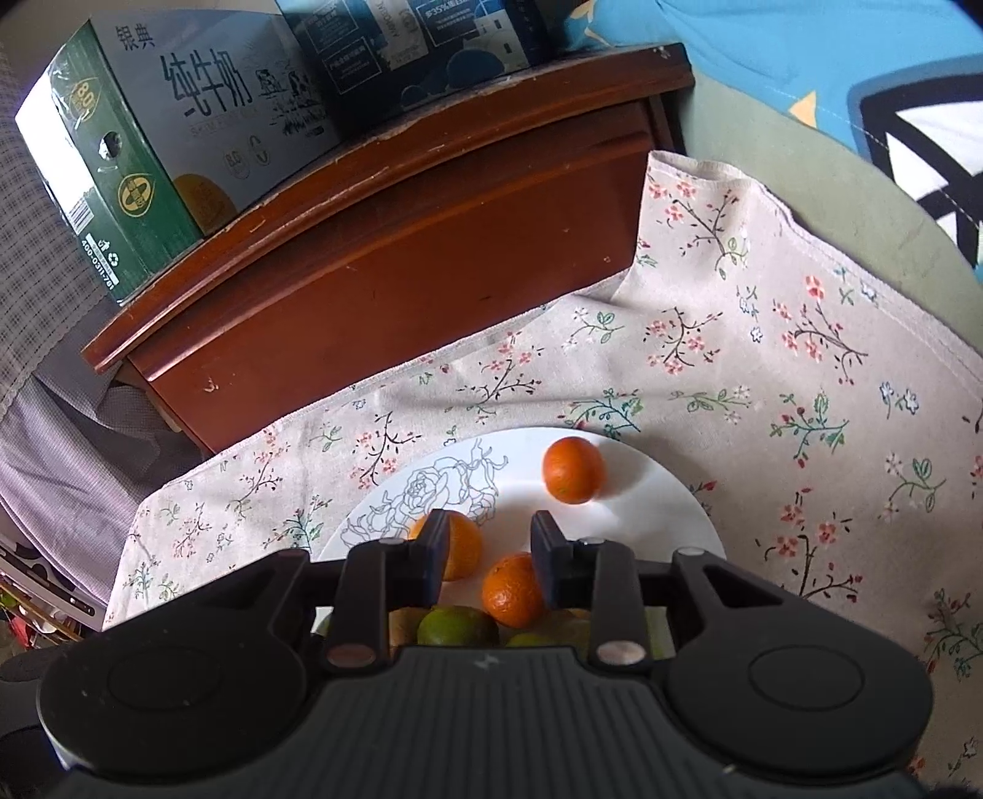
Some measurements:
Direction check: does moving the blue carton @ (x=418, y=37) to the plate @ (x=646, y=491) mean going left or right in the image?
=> right
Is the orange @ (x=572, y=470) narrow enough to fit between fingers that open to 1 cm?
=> no
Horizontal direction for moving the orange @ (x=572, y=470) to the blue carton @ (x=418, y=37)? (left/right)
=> left
